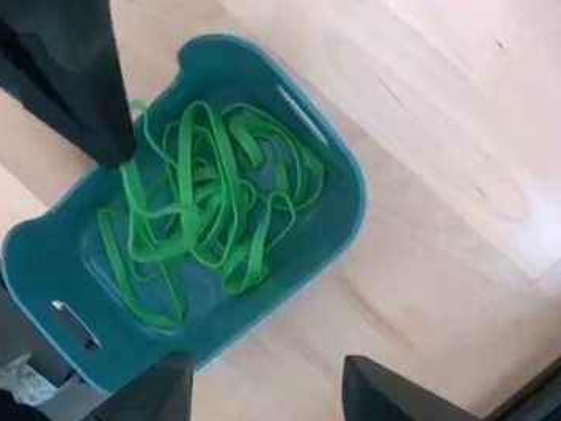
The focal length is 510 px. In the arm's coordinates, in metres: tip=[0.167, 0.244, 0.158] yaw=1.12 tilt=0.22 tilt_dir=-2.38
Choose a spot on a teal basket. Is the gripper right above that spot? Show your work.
Teal basket: at (55, 266)
Spot straight below the gripper: (305, 252)
Error right in the picture ~ -0.126 m
Error up in the picture ~ -0.014 m
Picture right, in the arm's axes = (cos(yaw), sin(yaw)) = (cos(1.12), sin(1.12)) = (0.436, 0.900)
Picture up, in the arm's axes = (-sin(yaw), cos(yaw)) = (-0.900, 0.436)
Move = error right * picture right + error up * picture up = -0.126 * (0.436, 0.900) + (-0.014) * (-0.900, 0.436) = (-0.042, -0.120) m
Goal = tip + move = (0.167, 0.244) + (-0.042, -0.120) = (0.125, 0.124) m
Distance to move = sqrt((-0.042)**2 + (-0.120)**2) = 0.127 m
Lined up (within 0.02 m)? 0.127 >= 0.02, so no
